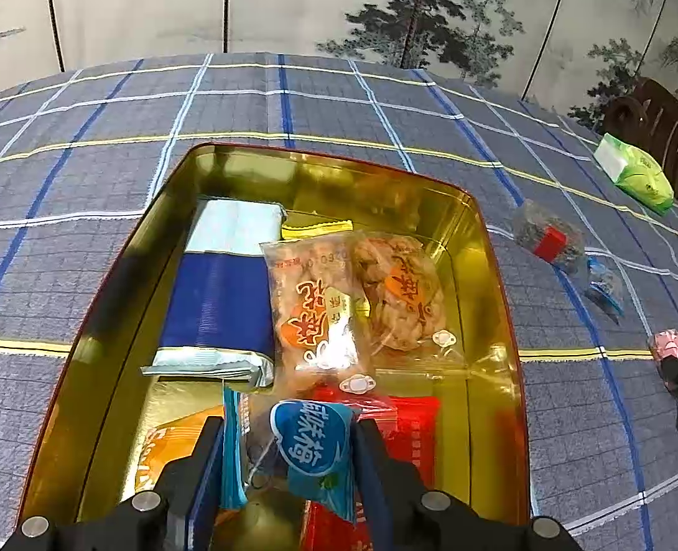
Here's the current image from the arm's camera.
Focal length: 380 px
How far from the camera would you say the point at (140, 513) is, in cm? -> Depth: 6 centimeters.
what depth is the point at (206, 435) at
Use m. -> The camera is 0.09 meters from the point at (206, 435).
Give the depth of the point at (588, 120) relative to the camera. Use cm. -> It's 123 centimeters away.
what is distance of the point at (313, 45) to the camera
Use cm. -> The point at (313, 45) sits about 94 centimeters away.
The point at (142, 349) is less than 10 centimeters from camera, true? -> no
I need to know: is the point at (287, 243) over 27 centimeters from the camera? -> no
